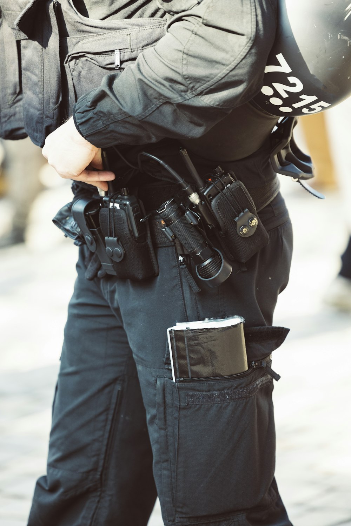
Can I get the width of the cargo pocket near (216, 444)? (in feet) Answer in JSON.
=> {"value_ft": 0.6}
Find the true width of the black notebook cover. (in feet) Answer in JSON.
=> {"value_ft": 0.4}
How wide is the black pouch near (238, 223) from the gripper's point of view? (in feet) Answer in JSON.
=> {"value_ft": 0.2}
What is the longest dimension of the black flashlight? (in feet) Answer in JSON.
=> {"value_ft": 0.5}
